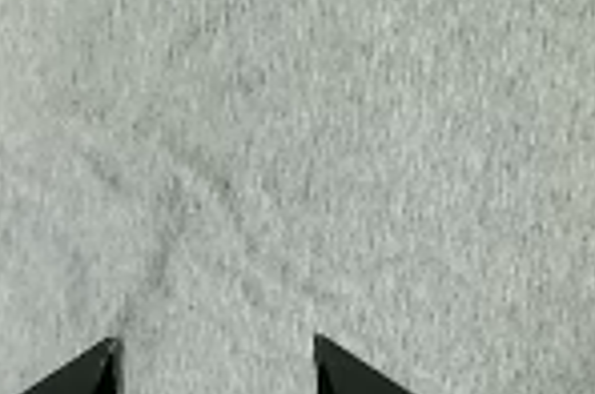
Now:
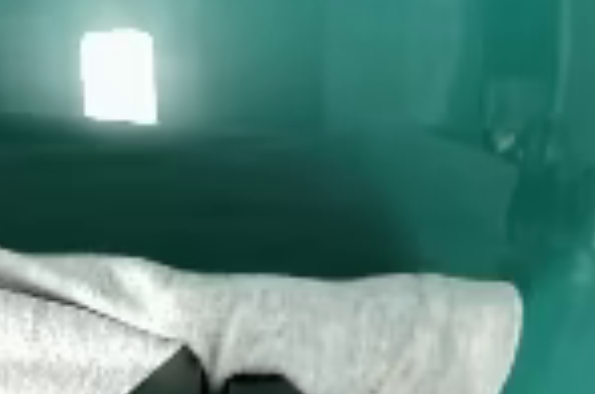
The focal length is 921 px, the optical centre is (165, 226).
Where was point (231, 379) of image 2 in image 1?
on the gripper
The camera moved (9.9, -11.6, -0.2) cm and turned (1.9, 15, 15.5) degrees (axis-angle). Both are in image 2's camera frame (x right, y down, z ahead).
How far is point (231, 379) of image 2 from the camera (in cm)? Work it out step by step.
Same point in image 1: it moves with the camera, so can't triangulate
Estimated depth ≈ 14.7 cm
